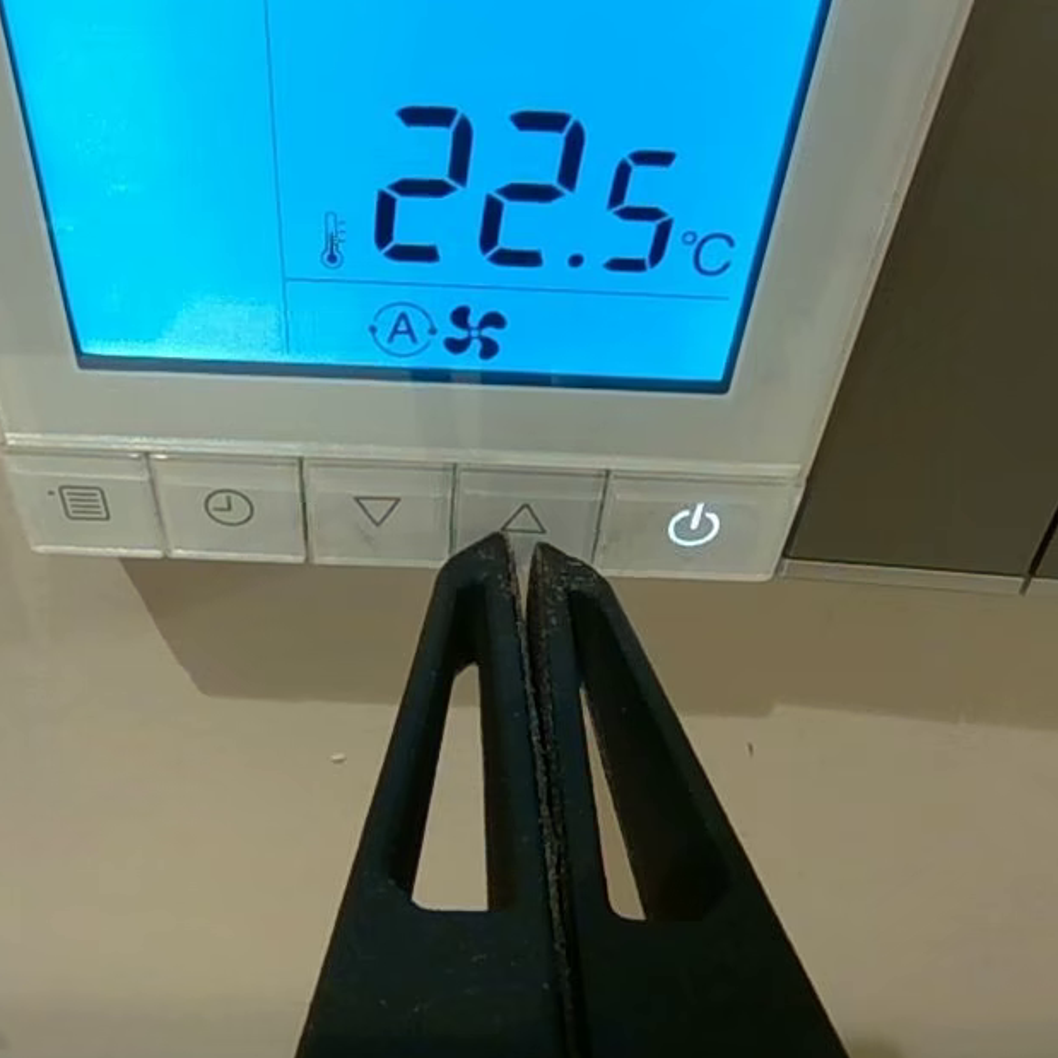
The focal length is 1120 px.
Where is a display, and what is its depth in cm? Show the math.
Location: (402, 182)
Endpoints: (40, 187), (780, 187)
Span in the image = 780 - 40 = 740 px
Real span ≈ 6.5 cm
Depth = focal length × real span / span in the image = 1120 × 6.5 / 740 = 9.8 cm
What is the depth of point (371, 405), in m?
0.114
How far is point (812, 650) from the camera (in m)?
0.162
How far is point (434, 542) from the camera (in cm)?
12.5
